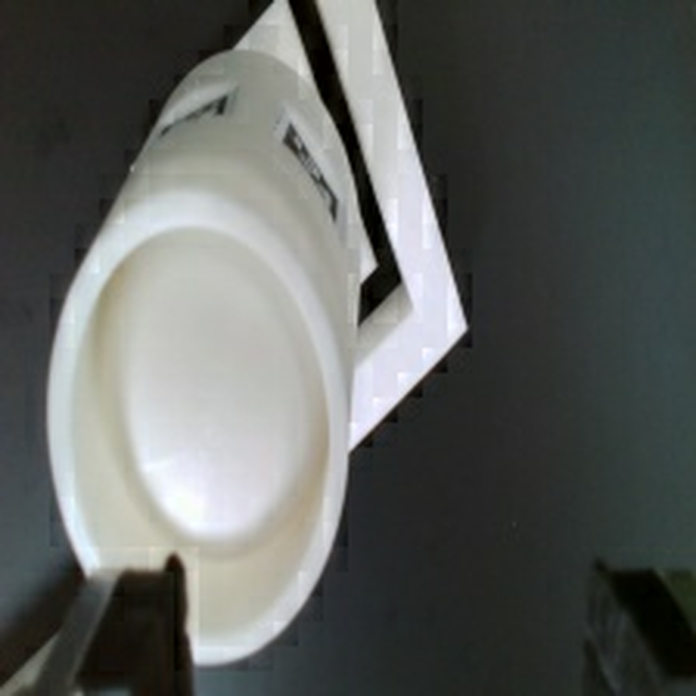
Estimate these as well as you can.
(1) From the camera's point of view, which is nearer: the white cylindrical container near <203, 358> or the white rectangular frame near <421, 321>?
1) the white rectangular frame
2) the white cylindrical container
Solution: 2
